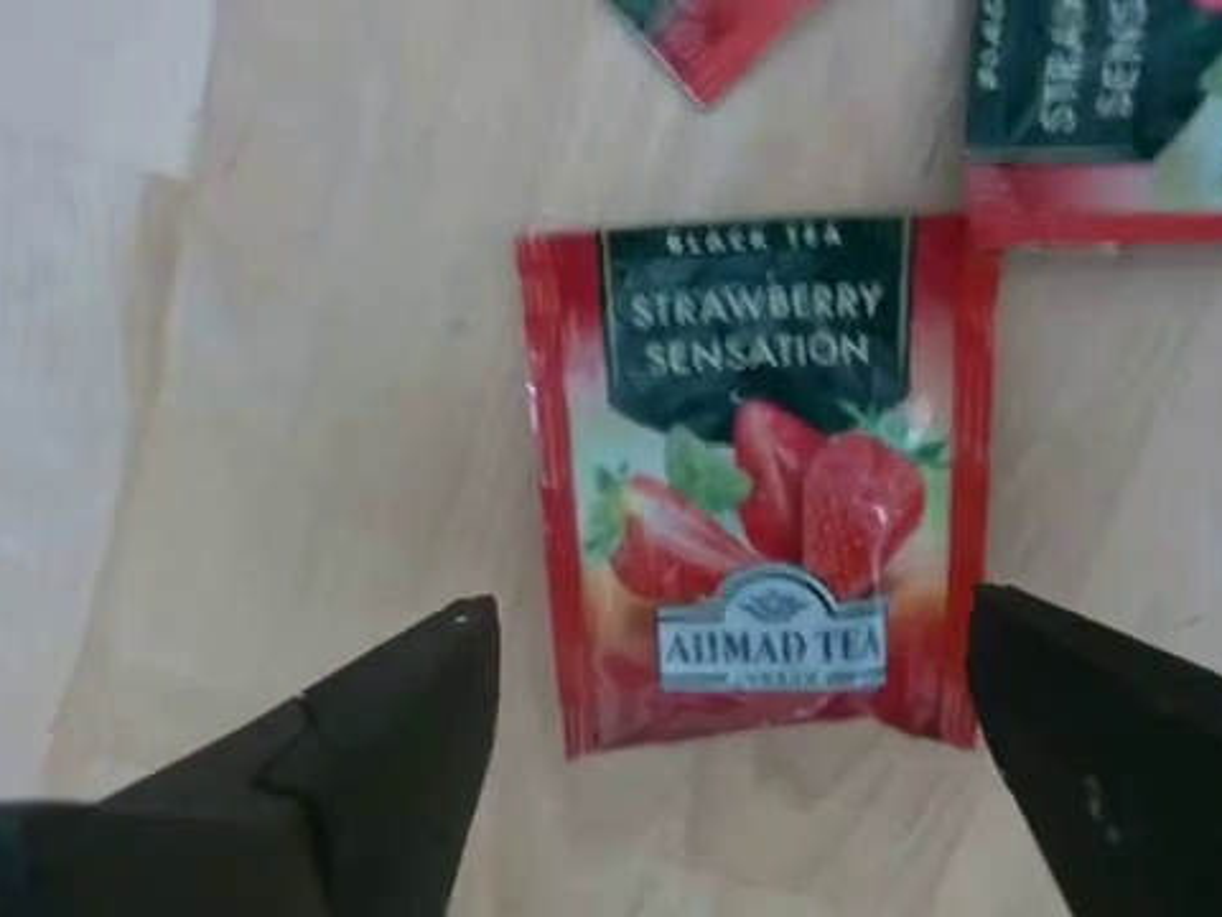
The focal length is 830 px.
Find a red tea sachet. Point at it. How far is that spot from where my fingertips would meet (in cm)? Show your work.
Where the fingertips would meet: pixel (727, 609), depth ~ 11.0 cm
Red tea sachet: pixel (765, 347), depth ~ 11.2 cm
Ahead = object depth - fingertip depth = 11.2 - 11.0 = 0.2 cm
Right of the fingertips ~ 0.5 cm
Down from the fingertips ~ -3.5 cm
Straight-line distance = sqrt(ahead**2 + right**2 + down**2) = sqrt(0.2**2 + 0.5**2 + (-3.5)**2) = 3.5 cm
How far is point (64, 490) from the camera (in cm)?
12.1
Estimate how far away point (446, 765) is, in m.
0.085
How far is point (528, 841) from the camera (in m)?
0.135
